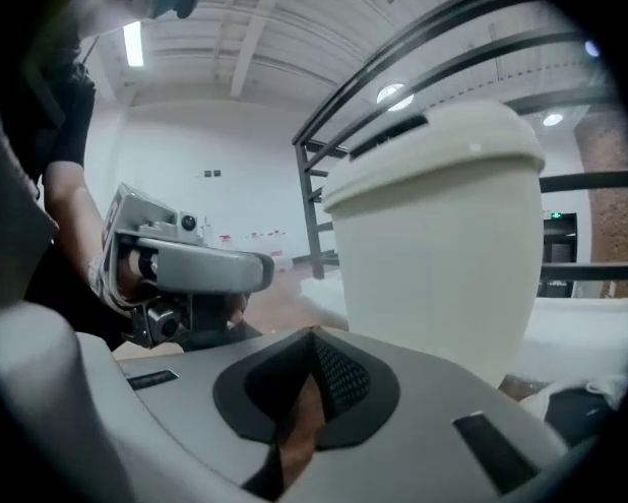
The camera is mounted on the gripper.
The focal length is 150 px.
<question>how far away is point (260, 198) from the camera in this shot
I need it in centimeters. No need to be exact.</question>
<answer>208cm from the camera.</answer>
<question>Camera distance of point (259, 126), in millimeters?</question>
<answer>The camera is 2018mm from point (259, 126).</answer>
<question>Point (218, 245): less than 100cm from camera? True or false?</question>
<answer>false</answer>
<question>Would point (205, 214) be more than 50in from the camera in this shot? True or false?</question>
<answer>true</answer>
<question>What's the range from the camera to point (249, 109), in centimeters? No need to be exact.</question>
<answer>Roughly 191cm from the viewpoint.</answer>
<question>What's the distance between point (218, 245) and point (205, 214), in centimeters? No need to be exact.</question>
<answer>Looks like 44cm.</answer>
